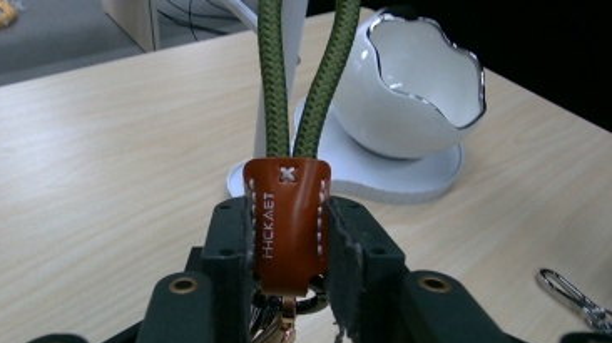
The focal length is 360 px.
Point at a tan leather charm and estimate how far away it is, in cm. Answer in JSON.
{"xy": [288, 181], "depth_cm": 8.7}
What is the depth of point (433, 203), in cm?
32.4
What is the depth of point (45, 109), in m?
0.359
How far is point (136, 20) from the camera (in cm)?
166.6
